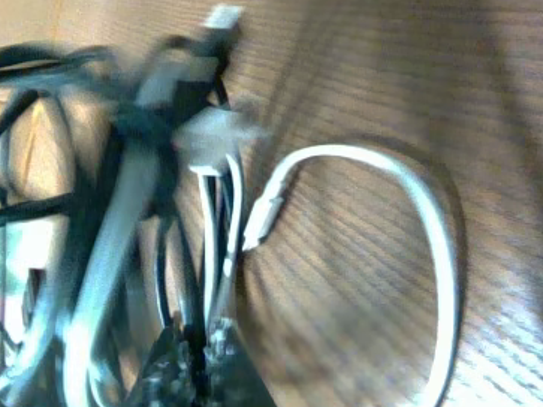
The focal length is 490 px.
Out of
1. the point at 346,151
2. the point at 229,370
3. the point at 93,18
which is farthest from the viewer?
the point at 93,18

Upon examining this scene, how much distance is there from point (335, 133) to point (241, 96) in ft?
0.233

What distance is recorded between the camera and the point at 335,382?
158 millimetres

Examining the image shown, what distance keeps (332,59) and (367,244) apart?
0.223ft

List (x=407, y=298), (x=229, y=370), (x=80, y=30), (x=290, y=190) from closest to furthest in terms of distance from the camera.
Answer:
(x=229, y=370) < (x=407, y=298) < (x=290, y=190) < (x=80, y=30)

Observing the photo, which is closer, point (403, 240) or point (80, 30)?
point (403, 240)

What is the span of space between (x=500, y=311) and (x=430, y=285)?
1.9 cm

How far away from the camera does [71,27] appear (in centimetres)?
67.4

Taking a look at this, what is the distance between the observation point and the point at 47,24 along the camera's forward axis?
80.0cm

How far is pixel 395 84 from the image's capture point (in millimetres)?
152

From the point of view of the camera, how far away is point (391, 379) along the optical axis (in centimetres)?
14.1

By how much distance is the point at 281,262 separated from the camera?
18.7cm

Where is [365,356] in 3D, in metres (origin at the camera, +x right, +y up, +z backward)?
(0.026, -0.045, -0.149)

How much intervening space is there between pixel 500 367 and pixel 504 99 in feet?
0.201

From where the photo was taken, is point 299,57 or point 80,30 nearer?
point 299,57

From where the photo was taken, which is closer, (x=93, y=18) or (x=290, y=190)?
(x=290, y=190)

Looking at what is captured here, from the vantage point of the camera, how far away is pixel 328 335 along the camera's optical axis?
16.2 centimetres

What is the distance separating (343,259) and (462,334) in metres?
0.044

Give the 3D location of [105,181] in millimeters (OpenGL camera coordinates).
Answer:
(-42, 6, -119)

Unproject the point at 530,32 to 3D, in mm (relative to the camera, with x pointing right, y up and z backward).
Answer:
(58, 40, -122)

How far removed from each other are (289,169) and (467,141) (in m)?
0.073

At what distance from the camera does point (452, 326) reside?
12.8cm

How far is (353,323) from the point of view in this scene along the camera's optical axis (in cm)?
15.4
